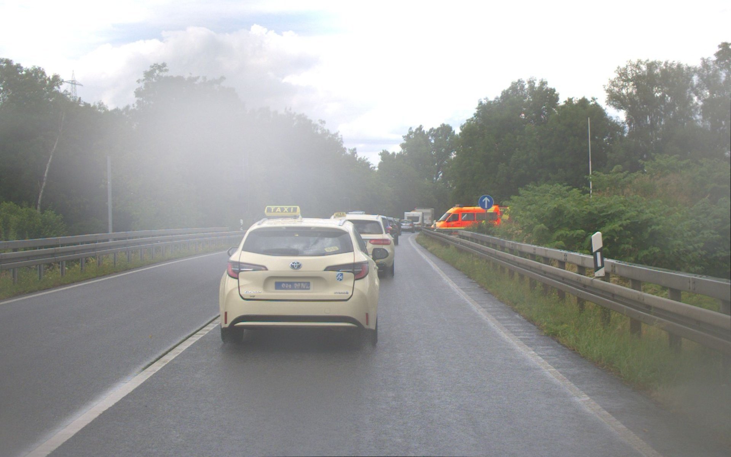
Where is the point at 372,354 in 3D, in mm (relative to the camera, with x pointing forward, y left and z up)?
(13731, -94, -1362)

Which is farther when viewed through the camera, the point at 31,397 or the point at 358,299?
the point at 358,299

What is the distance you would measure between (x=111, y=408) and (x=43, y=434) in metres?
1.15

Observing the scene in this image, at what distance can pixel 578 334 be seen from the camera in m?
16.2

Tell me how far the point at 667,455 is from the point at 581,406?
1959 millimetres

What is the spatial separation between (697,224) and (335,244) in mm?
30944

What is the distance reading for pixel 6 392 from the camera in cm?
1077

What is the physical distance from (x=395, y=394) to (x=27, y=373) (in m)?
3.54

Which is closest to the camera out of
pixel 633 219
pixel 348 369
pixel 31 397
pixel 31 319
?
pixel 31 397

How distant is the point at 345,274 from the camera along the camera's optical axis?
44.6 ft

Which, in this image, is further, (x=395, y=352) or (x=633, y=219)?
(x=633, y=219)

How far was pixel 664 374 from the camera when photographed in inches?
464

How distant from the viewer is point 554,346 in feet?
49.4

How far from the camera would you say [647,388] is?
11.4 meters

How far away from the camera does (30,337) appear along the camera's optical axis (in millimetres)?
15463

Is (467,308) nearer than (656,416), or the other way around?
(656,416)

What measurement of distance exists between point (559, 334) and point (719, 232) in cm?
2845

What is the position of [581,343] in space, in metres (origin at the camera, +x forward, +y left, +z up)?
(14.66, -2.46, -1.33)

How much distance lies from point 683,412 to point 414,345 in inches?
213

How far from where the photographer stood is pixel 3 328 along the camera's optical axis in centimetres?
1638

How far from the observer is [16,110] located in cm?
7797

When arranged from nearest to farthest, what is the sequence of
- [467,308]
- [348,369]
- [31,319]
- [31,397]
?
[31,397] → [348,369] → [31,319] → [467,308]

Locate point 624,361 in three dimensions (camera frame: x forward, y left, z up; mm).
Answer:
(12864, -2578, -1353)
